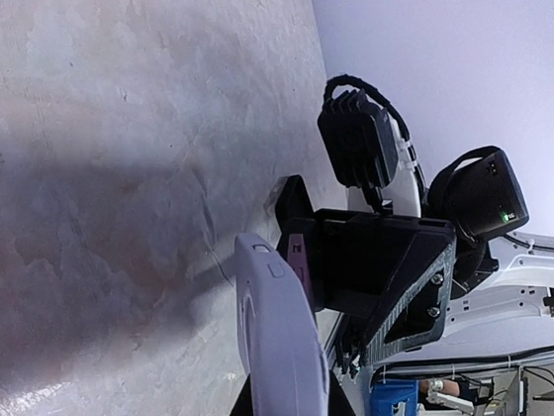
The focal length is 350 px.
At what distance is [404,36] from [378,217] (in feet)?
1.984

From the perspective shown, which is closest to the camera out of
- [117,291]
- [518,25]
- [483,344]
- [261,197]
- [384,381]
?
[117,291]

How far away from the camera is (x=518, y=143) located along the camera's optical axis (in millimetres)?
600

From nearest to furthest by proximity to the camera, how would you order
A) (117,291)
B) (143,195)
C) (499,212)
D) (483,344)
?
(117,291) → (143,195) → (499,212) → (483,344)

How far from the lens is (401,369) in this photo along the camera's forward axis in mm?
771

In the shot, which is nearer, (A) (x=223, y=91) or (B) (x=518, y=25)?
(A) (x=223, y=91)

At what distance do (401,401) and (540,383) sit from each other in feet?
1.209

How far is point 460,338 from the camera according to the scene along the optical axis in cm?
71.8

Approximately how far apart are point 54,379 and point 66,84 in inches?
4.89

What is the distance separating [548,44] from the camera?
1.739 feet

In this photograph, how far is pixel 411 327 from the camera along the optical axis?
17.8cm

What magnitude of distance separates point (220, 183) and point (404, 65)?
1.923ft

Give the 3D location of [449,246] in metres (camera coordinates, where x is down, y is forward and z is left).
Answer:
(0.020, 0.170, -0.092)

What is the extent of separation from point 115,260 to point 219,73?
0.174m

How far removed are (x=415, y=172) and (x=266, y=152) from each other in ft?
0.536

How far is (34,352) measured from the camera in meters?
0.102

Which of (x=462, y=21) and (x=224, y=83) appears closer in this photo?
(x=224, y=83)

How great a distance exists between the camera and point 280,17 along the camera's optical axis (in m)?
0.424

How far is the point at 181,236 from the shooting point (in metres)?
0.201

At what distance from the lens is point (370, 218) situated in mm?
218

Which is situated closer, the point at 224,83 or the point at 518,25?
the point at 224,83

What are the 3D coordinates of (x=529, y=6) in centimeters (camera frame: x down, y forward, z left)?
(-44.0, 52.8, -54.4)

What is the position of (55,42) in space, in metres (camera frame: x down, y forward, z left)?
(-0.074, 0.122, 0.099)
